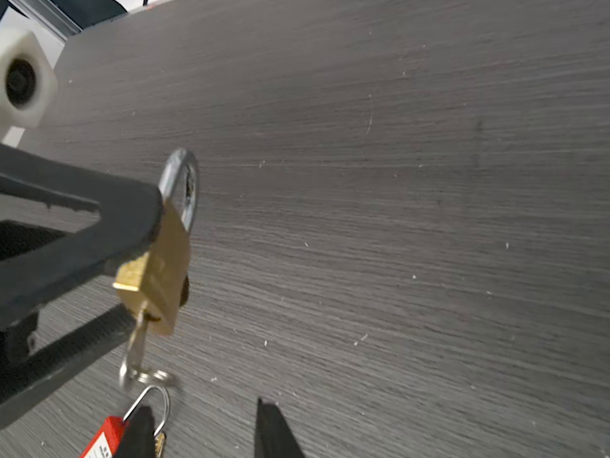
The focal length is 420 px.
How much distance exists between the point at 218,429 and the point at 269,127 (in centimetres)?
20.5

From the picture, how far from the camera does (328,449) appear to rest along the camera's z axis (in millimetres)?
233

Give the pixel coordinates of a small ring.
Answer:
(150, 377)

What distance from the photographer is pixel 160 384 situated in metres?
0.289

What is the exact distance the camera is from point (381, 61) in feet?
1.008

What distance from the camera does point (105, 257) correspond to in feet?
0.303

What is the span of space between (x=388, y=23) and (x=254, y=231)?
0.175 meters

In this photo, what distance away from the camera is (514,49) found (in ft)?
0.881

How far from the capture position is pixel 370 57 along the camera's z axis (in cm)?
31.2

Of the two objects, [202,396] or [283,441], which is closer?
[283,441]

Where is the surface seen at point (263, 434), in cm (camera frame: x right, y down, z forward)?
(-0.9, 3.8, 8.6)

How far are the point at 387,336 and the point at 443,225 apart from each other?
0.208 ft

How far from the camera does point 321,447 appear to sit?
234 millimetres

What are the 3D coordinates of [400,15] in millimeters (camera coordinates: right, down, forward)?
(66, -146, 314)

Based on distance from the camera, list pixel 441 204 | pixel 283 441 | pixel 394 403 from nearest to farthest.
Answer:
pixel 283 441 → pixel 394 403 → pixel 441 204

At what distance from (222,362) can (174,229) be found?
0.181 meters

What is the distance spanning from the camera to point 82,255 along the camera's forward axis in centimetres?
9.1

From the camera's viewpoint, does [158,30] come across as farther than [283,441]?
Yes
